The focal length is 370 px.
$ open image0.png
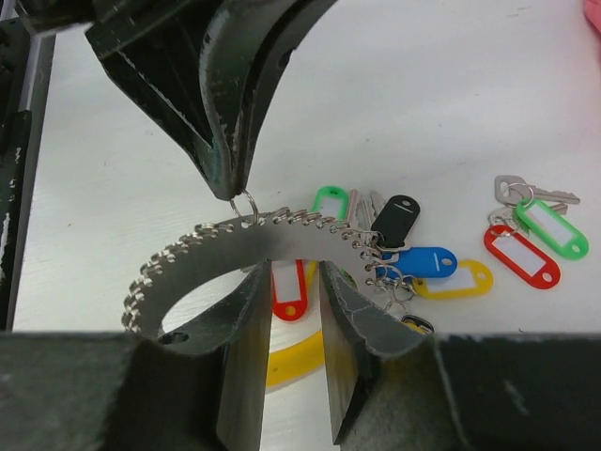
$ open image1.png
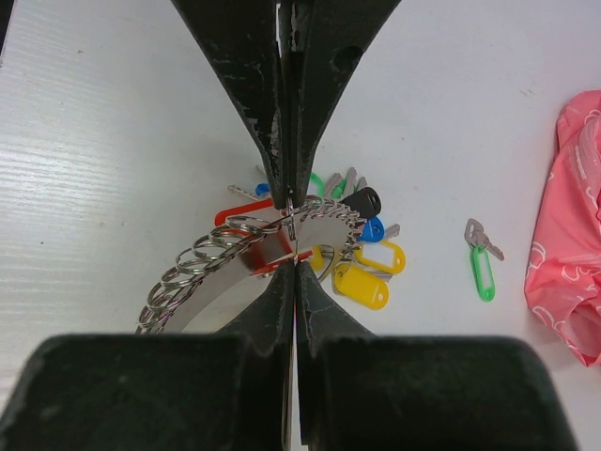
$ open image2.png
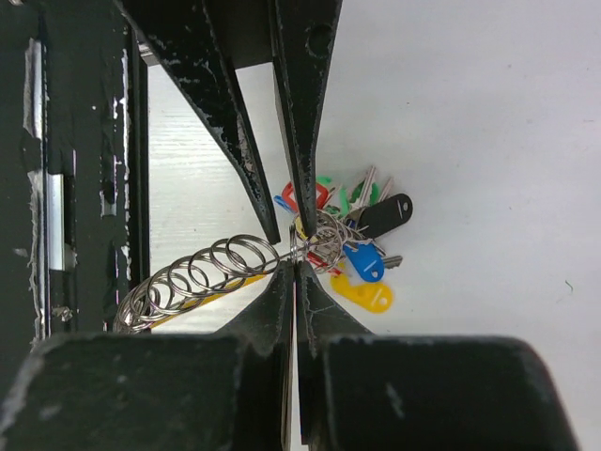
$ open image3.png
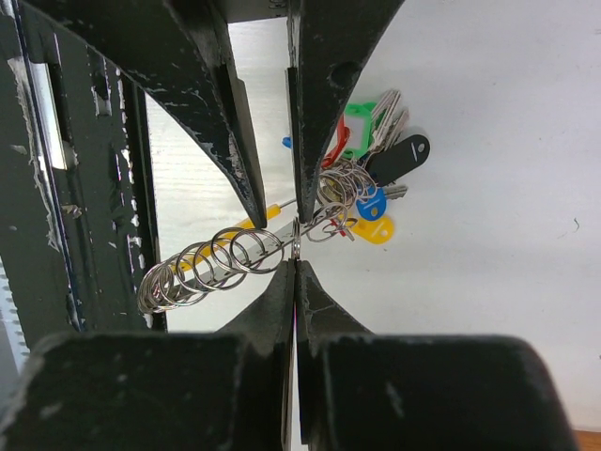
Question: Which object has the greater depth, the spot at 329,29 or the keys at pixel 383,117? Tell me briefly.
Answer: Farther: the keys at pixel 383,117

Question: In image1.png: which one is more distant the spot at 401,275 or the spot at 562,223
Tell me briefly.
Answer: That's the spot at 562,223.

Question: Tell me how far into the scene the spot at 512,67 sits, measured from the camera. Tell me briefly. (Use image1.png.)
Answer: Approximately 396 millimeters.

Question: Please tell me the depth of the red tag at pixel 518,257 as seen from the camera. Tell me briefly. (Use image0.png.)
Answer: 226 millimeters or so.

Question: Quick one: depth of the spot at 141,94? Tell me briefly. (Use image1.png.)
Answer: 213 millimeters or so.

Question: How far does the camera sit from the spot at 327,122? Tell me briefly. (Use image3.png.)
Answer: It's about 103 millimeters away.

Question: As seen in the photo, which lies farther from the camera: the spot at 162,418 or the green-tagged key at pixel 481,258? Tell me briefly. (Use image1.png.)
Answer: The green-tagged key at pixel 481,258 is deeper.

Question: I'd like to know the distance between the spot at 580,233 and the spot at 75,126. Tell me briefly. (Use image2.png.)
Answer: 377 millimeters or so.

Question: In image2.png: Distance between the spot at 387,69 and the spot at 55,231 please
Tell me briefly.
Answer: 269 millimeters

